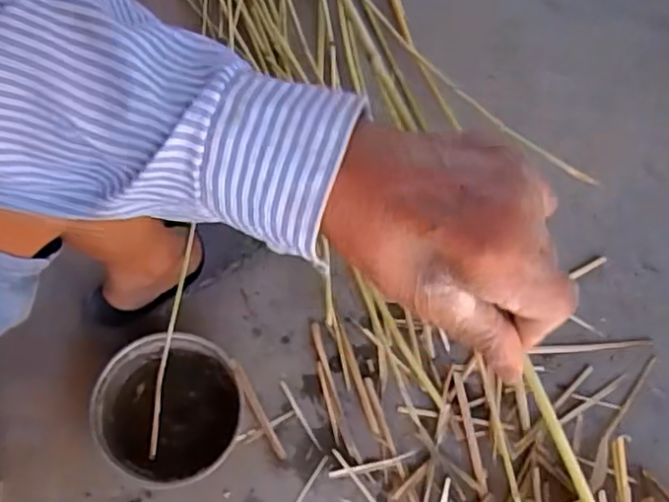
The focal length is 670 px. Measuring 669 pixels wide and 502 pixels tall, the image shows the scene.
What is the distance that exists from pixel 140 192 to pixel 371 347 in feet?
1.86

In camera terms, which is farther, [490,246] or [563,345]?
[563,345]

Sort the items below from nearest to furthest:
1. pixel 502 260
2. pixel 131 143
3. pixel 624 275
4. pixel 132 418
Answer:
1. pixel 502 260
2. pixel 131 143
3. pixel 132 418
4. pixel 624 275

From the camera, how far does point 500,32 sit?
104.6 centimetres

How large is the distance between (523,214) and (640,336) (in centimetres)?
68.4

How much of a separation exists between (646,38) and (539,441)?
2.088 feet

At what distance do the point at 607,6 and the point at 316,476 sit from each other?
31.86 inches

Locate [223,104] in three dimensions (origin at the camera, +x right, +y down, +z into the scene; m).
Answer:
(-0.046, -0.061, 0.278)

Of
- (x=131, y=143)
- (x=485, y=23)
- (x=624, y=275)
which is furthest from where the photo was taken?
(x=485, y=23)

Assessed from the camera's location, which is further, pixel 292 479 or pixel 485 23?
pixel 485 23

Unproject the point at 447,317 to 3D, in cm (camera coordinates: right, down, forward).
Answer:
(4.9, 2.9, 29.4)

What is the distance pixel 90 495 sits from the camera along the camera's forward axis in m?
0.74

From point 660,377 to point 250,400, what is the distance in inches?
19.93

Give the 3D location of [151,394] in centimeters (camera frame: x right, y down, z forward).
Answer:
(-21.4, 16.7, 78.0)

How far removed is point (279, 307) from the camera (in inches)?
33.37

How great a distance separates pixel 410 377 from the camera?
0.82 metres

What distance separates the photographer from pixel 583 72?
3.181 ft

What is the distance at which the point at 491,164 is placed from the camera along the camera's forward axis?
0.28m

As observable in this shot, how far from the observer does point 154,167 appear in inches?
11.30

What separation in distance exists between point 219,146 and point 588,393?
69.6 cm

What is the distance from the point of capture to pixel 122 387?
30.25 inches

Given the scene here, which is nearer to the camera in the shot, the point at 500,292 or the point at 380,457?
the point at 500,292

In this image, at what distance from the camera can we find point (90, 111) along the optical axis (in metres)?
0.29
